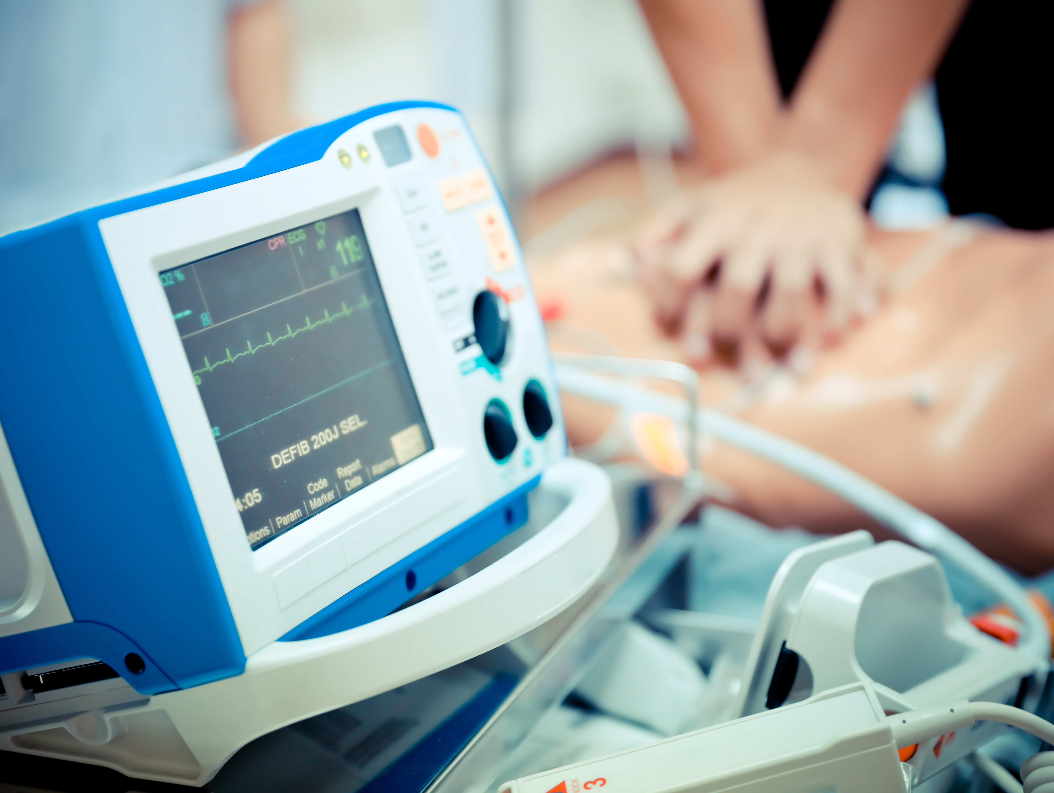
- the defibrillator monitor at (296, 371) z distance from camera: 0.387 m
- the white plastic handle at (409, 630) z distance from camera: 0.360 m
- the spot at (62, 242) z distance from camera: 0.320 m
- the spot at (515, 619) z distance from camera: 0.382 m
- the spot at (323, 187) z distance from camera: 0.387 m
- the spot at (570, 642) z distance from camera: 0.468 m
